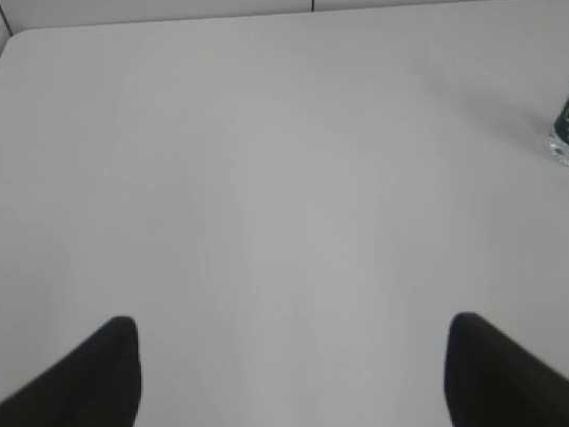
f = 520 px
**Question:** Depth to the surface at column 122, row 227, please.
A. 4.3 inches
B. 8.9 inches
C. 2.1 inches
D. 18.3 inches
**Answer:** D

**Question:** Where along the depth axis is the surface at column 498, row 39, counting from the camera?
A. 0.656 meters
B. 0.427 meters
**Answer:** A

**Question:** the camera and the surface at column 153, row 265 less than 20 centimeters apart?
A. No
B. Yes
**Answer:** A

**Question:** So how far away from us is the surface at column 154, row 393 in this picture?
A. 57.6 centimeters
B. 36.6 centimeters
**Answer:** B

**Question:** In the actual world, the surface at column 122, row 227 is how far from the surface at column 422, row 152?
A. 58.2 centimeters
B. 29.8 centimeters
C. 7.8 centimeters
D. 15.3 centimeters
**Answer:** B

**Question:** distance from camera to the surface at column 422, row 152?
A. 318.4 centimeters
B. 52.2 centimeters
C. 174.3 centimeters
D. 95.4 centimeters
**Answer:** B

